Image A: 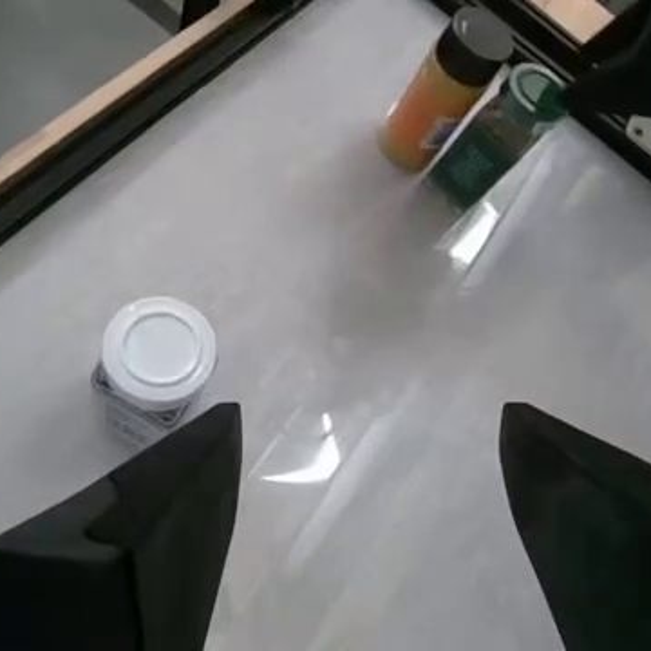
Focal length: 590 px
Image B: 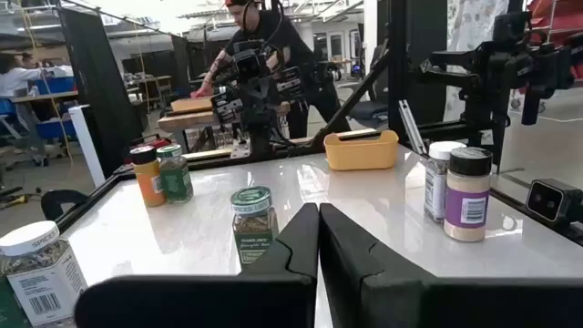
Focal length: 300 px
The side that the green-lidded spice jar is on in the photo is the left.
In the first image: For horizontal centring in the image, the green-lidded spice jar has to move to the left.
